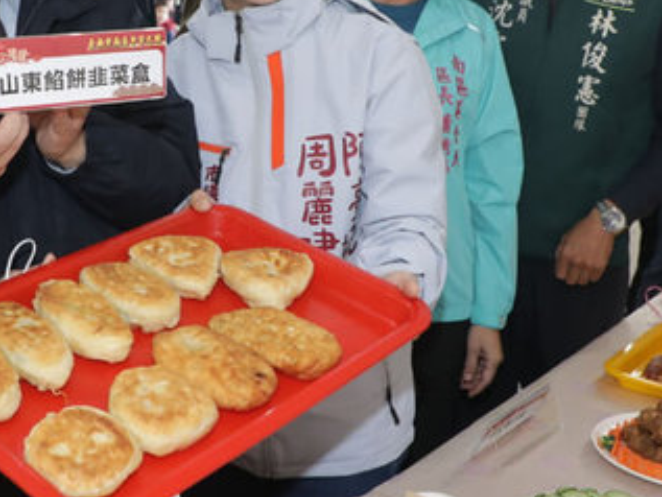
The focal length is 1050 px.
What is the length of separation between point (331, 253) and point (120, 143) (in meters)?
0.44

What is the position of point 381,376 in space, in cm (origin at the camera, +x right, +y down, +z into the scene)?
(8, 21, 181)

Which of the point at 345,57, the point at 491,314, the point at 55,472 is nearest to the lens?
the point at 55,472

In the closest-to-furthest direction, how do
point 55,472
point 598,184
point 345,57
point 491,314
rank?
point 55,472
point 345,57
point 491,314
point 598,184

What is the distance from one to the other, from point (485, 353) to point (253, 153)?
2.41 ft

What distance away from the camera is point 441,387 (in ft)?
7.54

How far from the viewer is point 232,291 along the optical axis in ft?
5.42

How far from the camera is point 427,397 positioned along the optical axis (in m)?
2.29

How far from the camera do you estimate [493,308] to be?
87.7 inches

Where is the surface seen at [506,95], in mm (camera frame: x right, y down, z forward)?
(364, -324, 2227)

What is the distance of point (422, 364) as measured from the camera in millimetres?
2264

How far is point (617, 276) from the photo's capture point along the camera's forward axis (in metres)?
2.73

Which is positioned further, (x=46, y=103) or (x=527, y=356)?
(x=527, y=356)

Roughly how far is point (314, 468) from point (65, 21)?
0.83 m

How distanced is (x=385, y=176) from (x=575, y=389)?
0.54 metres

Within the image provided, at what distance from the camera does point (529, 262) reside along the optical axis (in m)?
2.70

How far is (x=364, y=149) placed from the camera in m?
1.82

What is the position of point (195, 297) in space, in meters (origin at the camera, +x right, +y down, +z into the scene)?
(-0.21, 0.07, 1.61)

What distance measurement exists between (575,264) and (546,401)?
805 millimetres

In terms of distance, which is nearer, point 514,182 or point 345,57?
point 345,57

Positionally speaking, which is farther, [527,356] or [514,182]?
[527,356]

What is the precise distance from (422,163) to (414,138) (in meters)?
0.05

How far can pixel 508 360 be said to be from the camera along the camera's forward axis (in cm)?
273
